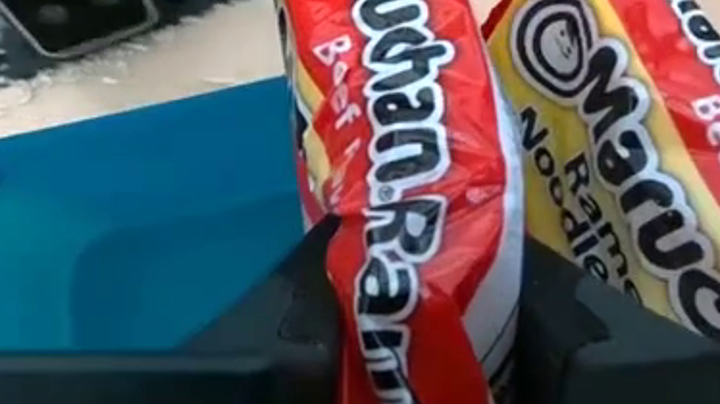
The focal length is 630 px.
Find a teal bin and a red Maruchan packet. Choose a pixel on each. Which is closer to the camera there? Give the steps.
Teal bin: at (95, 229), depth ≈ 20.2 cm
Red Maruchan packet: at (407, 124), depth ≈ 8.0 cm
Compare the depths: 8.0 < 20.2
Answer: red Maruchan packet
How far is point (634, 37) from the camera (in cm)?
10.5
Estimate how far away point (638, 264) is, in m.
0.099
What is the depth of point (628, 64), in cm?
10.3
